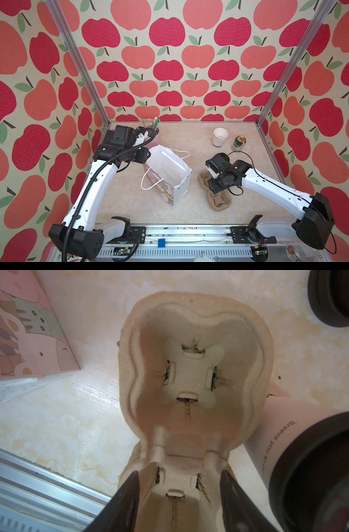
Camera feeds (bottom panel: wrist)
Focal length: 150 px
Aligning the claw with the carrier located at [194, 299] in the gripper's frame takes 0.011 m to the right and 0.096 m up.
